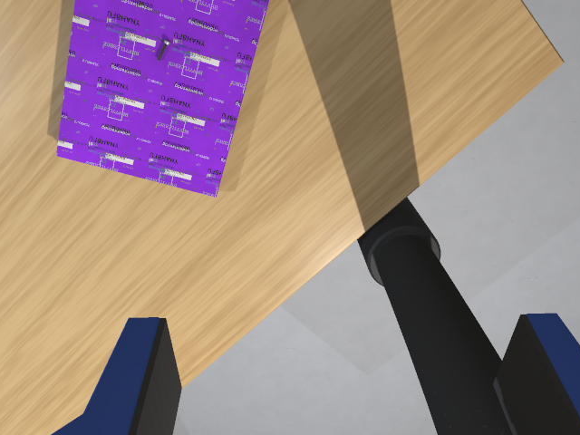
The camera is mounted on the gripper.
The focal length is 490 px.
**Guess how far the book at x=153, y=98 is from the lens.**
The distance from the camera to the book at x=153, y=98 is 49.4 cm.

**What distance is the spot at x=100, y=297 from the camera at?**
The spot at x=100, y=297 lies at roughly 61.3 cm from the camera.

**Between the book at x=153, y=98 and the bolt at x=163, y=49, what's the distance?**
The vector from the book at x=153, y=98 to the bolt at x=163, y=49 has a length of 5.0 cm.

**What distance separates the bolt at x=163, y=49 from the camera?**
The camera depth at the bolt at x=163, y=49 is 47.1 cm.

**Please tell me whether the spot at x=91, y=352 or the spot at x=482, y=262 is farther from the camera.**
Measured from the camera, the farther of the spot at x=91, y=352 and the spot at x=482, y=262 is the spot at x=482, y=262.

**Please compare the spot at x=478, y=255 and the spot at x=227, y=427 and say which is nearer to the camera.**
Of the spot at x=478, y=255 and the spot at x=227, y=427, the shallower in depth is the spot at x=478, y=255.

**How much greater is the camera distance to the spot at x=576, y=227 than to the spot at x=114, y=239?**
The spot at x=576, y=227 is farther from the camera than the spot at x=114, y=239 by 106.6 cm.

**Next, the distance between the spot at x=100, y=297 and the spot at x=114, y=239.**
The vector from the spot at x=100, y=297 to the spot at x=114, y=239 has a length of 8.6 cm.

